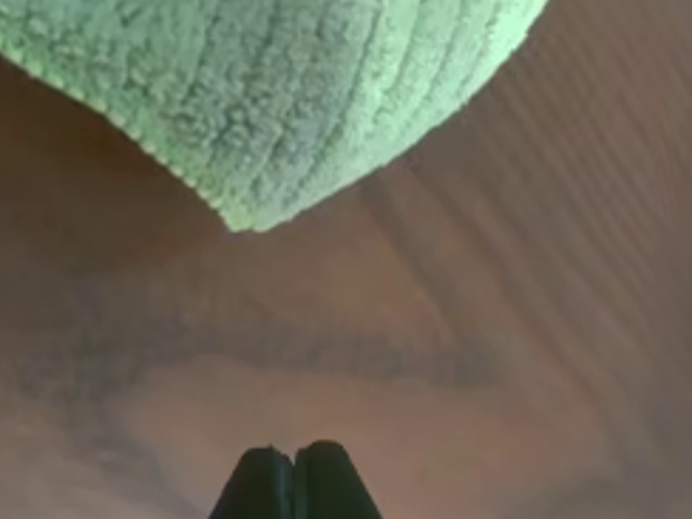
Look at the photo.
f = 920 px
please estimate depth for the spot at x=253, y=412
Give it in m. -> 0.173m
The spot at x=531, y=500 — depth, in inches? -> 9.7in
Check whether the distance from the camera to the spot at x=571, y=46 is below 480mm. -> Yes
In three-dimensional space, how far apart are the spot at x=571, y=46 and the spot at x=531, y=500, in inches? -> 4.6in
